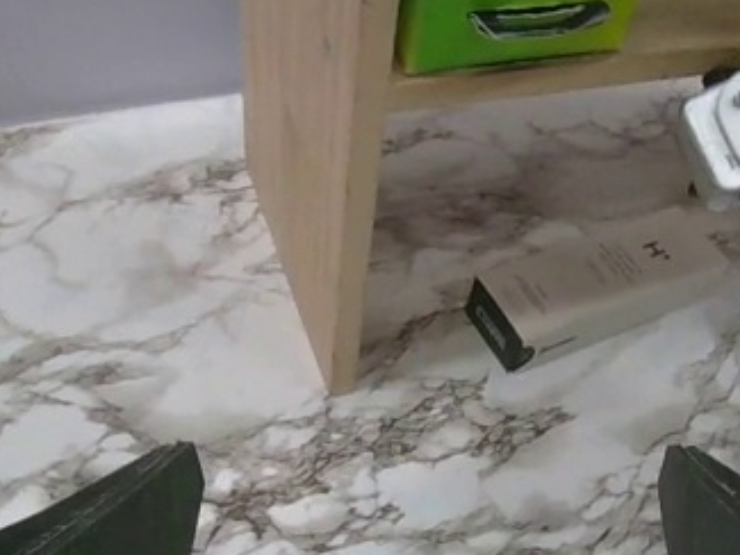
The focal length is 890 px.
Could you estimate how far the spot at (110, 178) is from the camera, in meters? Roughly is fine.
Somewhere near 0.62 m.
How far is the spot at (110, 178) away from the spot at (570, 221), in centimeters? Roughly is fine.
They're about 31 cm apart.
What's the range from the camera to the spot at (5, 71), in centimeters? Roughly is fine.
That's 62 cm.
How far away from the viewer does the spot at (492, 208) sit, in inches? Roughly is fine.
The camera is 25 in from the spot at (492, 208).
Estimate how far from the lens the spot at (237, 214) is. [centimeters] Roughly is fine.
About 60 cm.
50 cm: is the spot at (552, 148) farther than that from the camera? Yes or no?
yes
